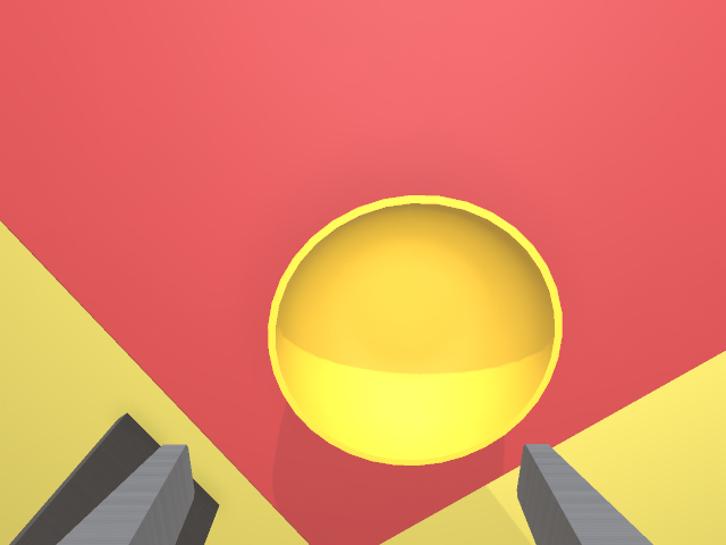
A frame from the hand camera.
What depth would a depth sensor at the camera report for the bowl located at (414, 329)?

215 mm

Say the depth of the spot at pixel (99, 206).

202 mm

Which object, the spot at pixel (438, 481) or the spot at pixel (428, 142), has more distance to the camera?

The spot at pixel (438, 481)

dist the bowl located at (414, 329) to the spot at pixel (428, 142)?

87 mm

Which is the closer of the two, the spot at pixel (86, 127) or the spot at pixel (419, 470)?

The spot at pixel (86, 127)

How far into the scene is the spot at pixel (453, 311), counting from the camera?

213 mm

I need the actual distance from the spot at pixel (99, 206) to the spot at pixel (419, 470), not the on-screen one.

207 mm

